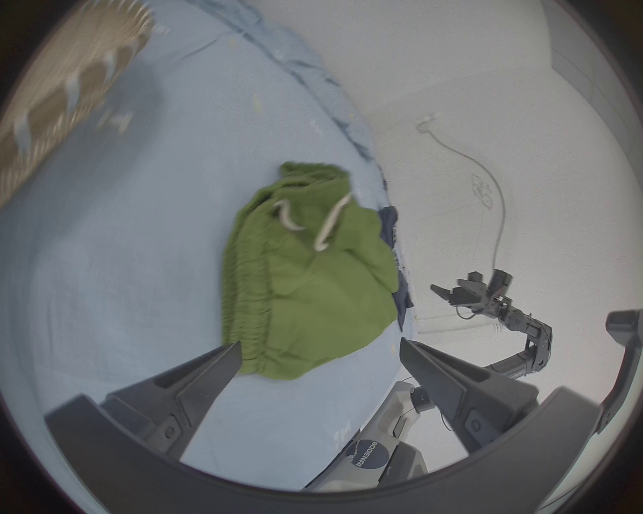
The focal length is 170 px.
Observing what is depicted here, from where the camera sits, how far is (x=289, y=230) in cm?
18.5

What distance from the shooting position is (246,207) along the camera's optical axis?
0.469 feet

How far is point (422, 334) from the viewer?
77.6 centimetres

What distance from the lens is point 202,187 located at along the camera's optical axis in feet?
0.439

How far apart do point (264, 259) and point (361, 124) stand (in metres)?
0.847

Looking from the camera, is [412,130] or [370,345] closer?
[370,345]

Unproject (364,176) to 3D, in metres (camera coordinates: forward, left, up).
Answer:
(0.664, -0.178, 0.335)

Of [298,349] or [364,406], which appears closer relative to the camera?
[298,349]

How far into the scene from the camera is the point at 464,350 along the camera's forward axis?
0.637 metres

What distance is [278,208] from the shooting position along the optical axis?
6.77 inches

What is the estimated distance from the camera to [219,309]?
0.411 ft

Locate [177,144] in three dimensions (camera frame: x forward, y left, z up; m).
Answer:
(0.115, 0.135, 0.107)

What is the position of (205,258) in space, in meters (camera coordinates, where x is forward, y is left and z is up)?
(0.126, 0.096, -0.001)

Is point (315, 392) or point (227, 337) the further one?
point (315, 392)

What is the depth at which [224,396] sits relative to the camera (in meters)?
0.103

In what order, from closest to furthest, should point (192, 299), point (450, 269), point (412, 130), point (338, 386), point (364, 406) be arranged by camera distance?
1. point (192, 299)
2. point (338, 386)
3. point (364, 406)
4. point (450, 269)
5. point (412, 130)

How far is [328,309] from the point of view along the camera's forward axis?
18.6 centimetres

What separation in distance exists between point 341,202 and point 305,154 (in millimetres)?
220

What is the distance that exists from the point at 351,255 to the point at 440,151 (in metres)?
1.115

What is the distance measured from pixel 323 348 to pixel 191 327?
12.6 cm

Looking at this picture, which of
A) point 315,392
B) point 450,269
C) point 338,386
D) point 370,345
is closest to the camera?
point 315,392

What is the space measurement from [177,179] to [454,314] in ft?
3.404

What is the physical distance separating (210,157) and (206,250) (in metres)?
0.099
